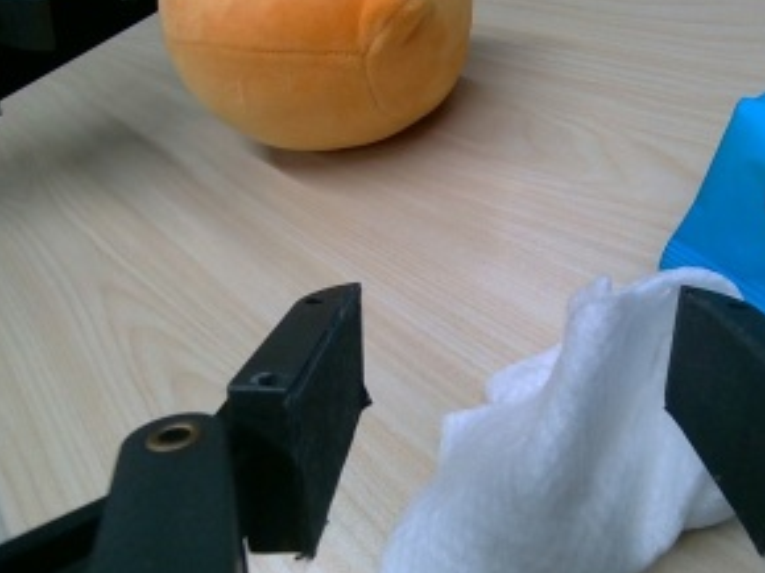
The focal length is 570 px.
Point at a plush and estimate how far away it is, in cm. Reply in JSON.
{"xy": [320, 51], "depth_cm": 22.3}
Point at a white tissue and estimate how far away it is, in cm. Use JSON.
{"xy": [568, 489], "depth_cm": 12.2}
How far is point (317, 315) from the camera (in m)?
0.090
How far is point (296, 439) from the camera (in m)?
0.070
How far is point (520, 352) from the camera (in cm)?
18.2
